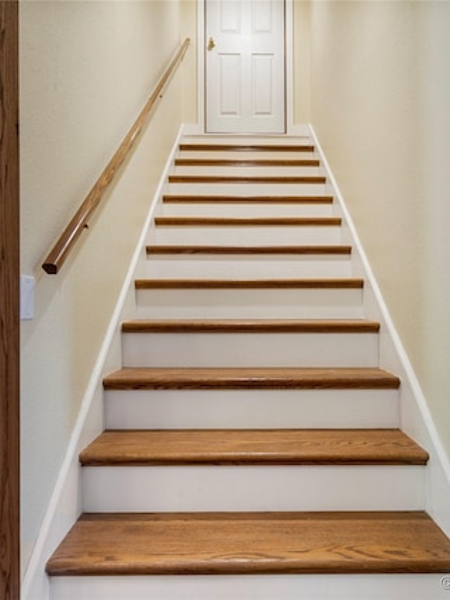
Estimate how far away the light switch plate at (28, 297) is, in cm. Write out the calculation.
Endpoints: (27, 274), (27, 320)
Physical span ≈ 10.8 cm
Span in the image = 320 - 274 = 46 px
Focal length ≈ 480 px
Distance from the camera = focal length · physical span / span in the image = 480 · 10.8 / 46 = 112.7 cm
